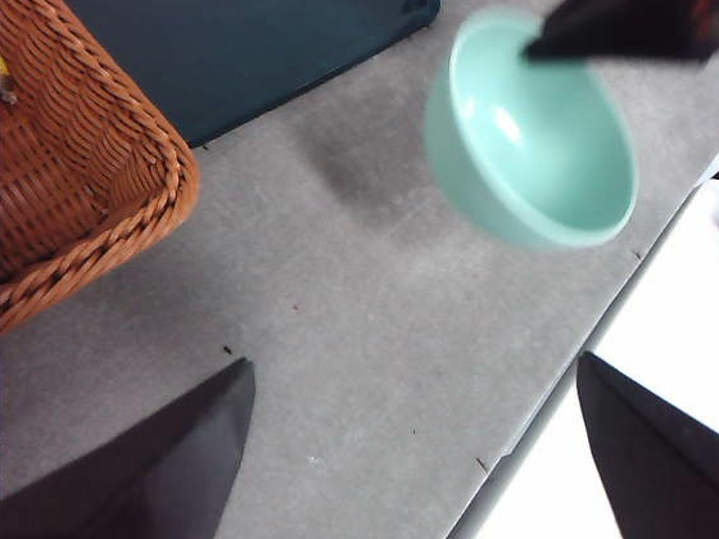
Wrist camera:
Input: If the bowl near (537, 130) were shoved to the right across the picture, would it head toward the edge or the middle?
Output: the edge
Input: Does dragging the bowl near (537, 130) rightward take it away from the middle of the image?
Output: yes
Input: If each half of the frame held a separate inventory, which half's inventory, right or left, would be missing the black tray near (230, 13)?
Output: right
